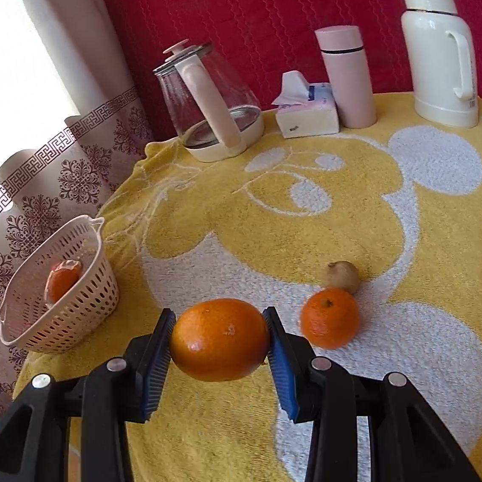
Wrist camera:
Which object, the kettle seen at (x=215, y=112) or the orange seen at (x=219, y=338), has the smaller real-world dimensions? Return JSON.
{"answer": "orange"}
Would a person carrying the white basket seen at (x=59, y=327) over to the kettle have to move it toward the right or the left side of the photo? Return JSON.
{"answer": "right"}
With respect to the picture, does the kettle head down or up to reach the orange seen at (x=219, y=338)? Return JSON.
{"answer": "down"}
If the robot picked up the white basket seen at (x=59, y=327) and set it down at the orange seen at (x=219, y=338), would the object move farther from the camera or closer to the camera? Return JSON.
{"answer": "closer"}
